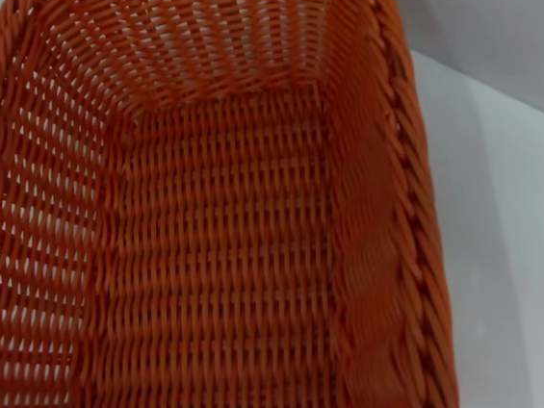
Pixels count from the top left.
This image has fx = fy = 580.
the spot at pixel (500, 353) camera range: 278 millimetres
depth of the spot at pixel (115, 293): 328 millimetres
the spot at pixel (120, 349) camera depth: 315 millimetres
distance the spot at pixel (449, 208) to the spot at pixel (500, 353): 77 millimetres
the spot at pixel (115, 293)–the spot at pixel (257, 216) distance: 91 millimetres
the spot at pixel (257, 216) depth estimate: 327 millimetres
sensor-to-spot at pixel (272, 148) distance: 339 millimetres
